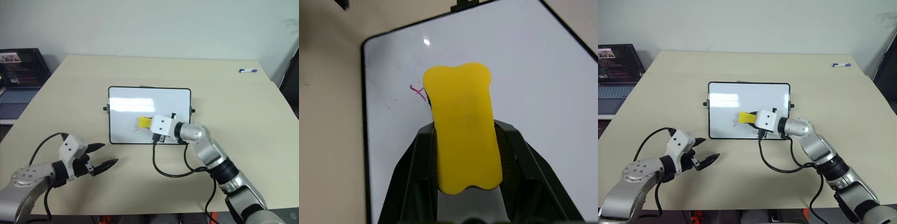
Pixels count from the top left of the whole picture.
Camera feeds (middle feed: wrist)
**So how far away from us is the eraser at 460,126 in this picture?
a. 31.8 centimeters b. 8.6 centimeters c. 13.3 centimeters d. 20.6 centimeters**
b

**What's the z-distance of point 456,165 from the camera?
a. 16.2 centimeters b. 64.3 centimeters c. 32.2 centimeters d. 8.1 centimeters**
d

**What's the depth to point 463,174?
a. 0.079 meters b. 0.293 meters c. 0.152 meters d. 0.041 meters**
a

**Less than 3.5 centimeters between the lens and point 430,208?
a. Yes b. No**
b

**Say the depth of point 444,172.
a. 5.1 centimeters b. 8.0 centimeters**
b

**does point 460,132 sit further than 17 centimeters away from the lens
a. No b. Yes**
a

